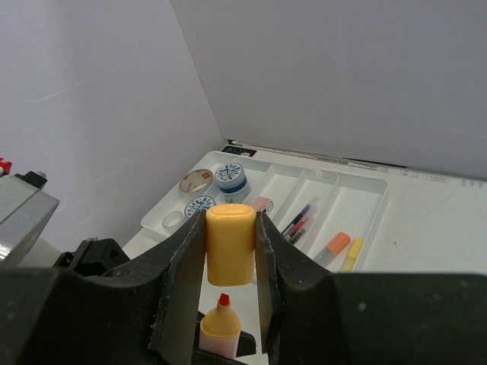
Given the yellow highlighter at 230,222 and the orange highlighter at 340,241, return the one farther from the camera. orange highlighter
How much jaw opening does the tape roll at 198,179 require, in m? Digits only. 0.080
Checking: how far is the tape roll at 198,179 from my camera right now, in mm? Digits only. 723
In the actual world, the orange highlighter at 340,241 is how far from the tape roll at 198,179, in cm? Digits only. 36.8
